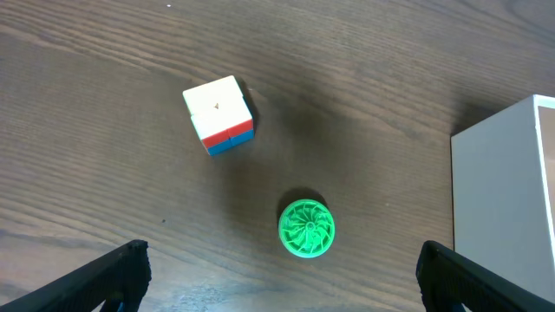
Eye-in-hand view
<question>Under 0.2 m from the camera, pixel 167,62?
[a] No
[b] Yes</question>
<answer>[a]</answer>
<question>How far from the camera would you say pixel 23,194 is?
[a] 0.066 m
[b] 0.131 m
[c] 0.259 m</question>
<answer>[c]</answer>
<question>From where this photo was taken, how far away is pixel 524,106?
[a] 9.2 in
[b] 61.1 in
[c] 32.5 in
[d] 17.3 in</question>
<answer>[a]</answer>
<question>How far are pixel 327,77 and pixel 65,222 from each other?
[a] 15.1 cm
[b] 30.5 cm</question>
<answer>[b]</answer>
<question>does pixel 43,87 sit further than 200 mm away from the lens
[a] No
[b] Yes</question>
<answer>[b]</answer>
